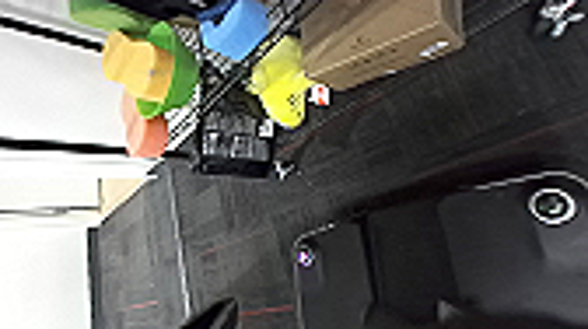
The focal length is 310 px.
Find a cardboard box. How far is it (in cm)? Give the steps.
Position in the image: (369, 36)
Opposite edges: (302, 45), (463, 45)
Span in the image = 463 − 302 = 161 px
Physical span ≈ 35.5 cm
Depth = focal length × physical span / span in the image = 310 × 35.5 / 161 = 68.4 cm
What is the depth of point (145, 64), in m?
0.619
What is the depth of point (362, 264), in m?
0.727
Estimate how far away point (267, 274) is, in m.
1.346
